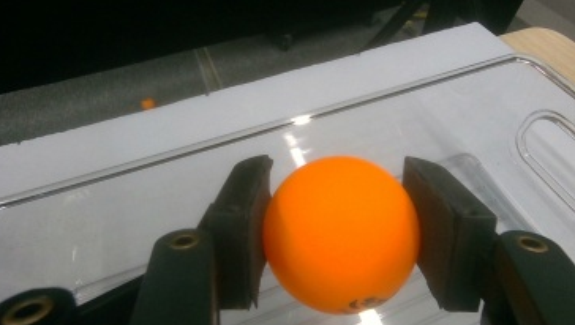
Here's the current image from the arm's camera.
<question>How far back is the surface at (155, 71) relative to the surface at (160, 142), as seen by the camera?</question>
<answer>~1.043 meters</answer>
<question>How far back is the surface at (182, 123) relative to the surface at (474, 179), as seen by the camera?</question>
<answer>~0.038 meters</answer>
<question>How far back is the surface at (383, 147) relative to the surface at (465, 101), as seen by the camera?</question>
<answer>~0.044 meters</answer>
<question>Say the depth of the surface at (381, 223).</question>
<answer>~0.066 meters</answer>
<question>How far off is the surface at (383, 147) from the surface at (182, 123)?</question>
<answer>~0.136 meters</answer>
